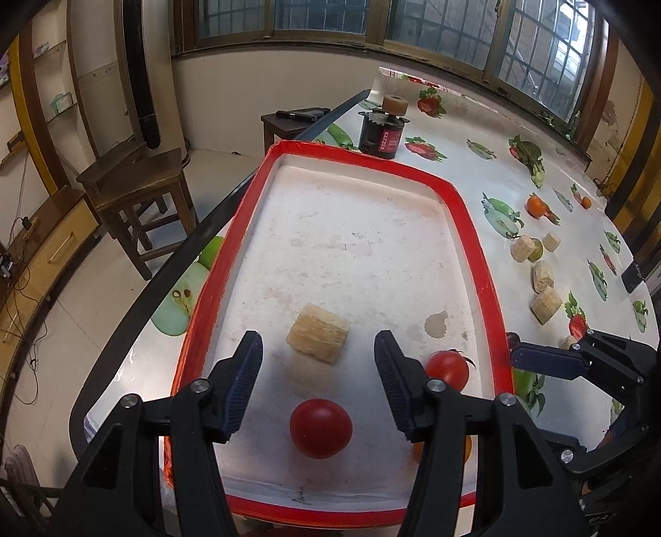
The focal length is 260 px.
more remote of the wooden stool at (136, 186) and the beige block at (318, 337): The wooden stool.
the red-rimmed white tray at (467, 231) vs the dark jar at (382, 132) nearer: The red-rimmed white tray.
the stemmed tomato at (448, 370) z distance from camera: 13 cm.
